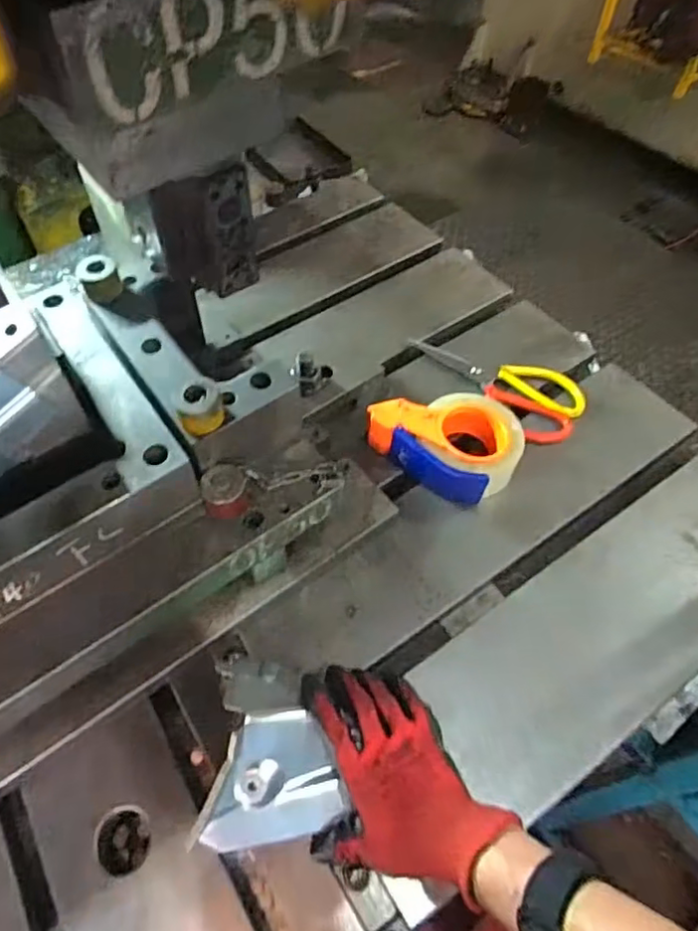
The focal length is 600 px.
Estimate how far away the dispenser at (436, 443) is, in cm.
69.6
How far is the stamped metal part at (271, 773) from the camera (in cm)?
49.6
